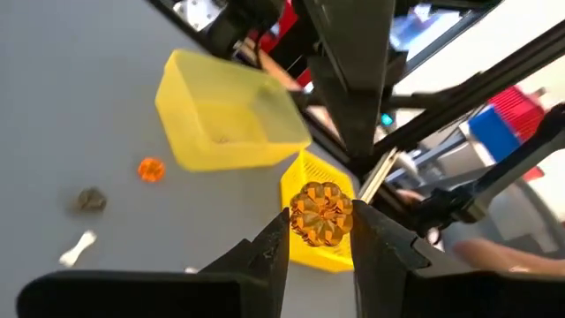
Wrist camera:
Estimate, in the real 3D scene, the distance from the small orange plastic pumpkin at (320, 213) to pixel (237, 162). Roughly is fine. Approximately 27 cm
How far is it from pixel (517, 279) over to pixel (41, 89)? Roughly is fine. Approximately 34 cm
Checking: how far is pixel (531, 19) from my camera right now? Roughly is fine. Approximately 234 cm
Tell me how far it is between pixel (531, 19) and pixel (50, 83). Roughly is fine. Approximately 326 cm
Give the depth of the small orange plastic pumpkin at (320, 213) relative to the camera. Roughly is fine. Approximately 10 cm
What's the range from the camera to pixel (429, 82)? Roughly is fine. Approximately 291 cm
how far is pixel (305, 247) from pixel (429, 82) in real life
Roughly is fine. Approximately 310 cm
Tell me which of pixel (237, 162) and pixel (41, 89) sits nearer to the lens. Pixel (41, 89)
